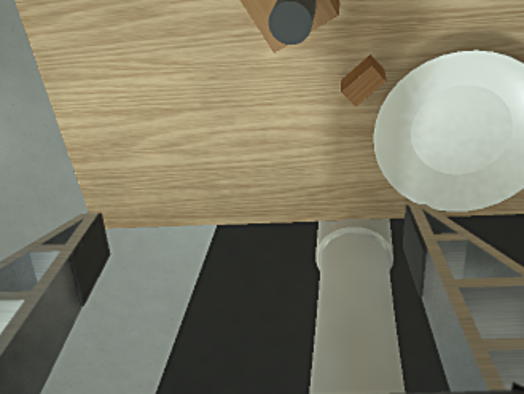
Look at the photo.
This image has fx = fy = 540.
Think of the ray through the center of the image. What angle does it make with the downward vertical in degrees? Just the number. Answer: 34
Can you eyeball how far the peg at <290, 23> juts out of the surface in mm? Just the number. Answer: 59
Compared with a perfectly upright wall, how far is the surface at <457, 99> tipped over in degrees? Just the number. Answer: 90
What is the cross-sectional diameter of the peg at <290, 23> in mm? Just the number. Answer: 33
